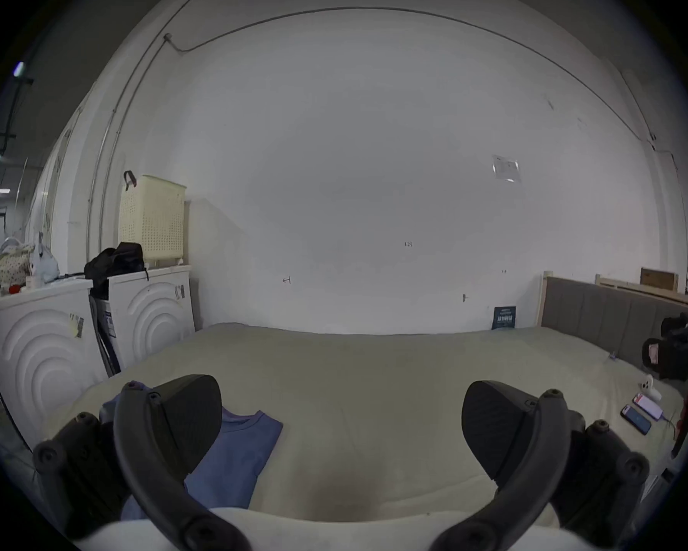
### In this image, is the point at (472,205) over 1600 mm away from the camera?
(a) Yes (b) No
b

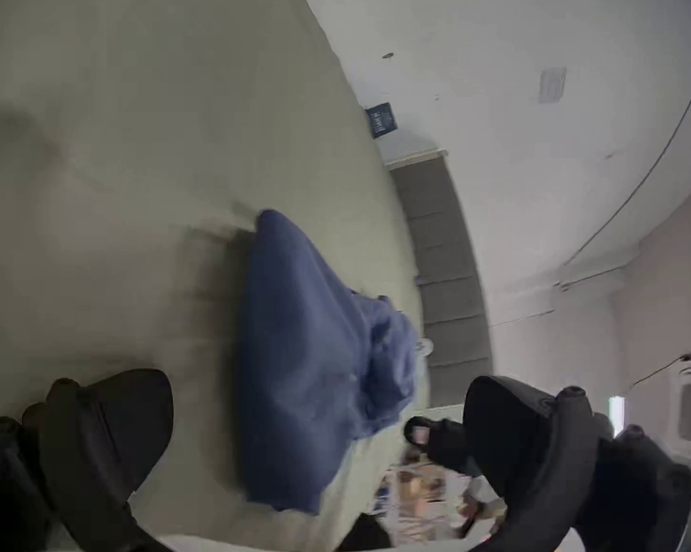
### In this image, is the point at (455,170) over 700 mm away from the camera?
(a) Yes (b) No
a

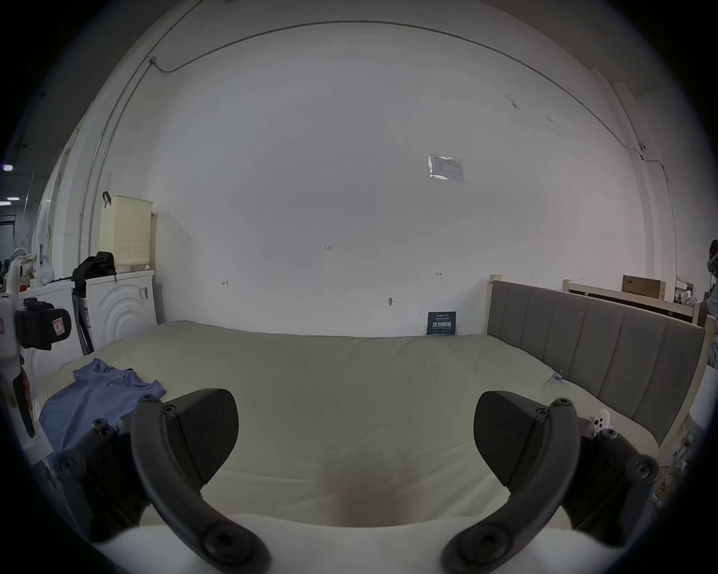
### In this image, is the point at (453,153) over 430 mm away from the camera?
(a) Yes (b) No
a

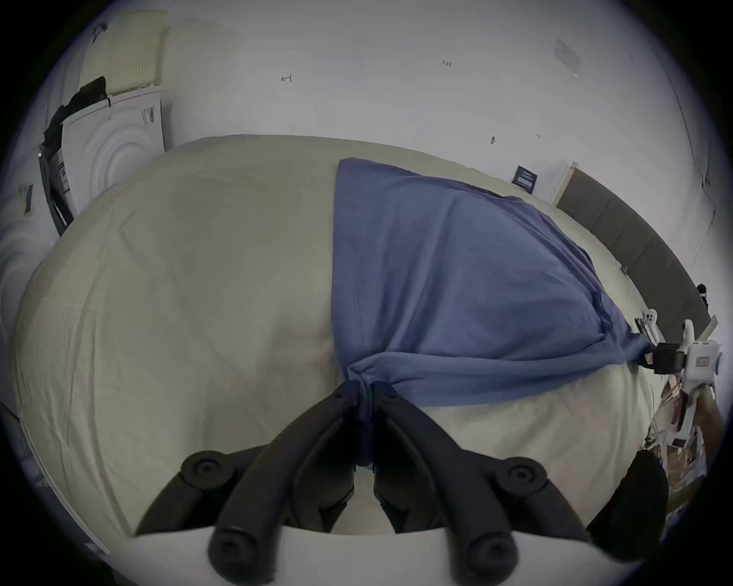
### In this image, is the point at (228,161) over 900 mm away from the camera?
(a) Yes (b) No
b

